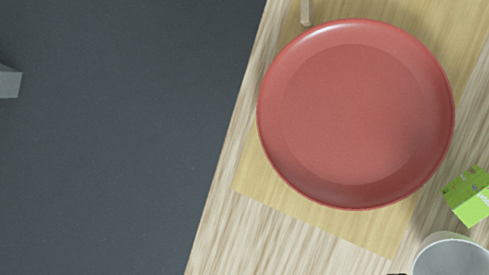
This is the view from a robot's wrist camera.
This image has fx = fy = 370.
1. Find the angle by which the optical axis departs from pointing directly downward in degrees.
21
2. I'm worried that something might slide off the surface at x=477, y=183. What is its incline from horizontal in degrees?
90
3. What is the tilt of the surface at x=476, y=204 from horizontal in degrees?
0
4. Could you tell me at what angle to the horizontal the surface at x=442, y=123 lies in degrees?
27
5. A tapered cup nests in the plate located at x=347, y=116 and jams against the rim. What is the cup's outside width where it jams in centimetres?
24
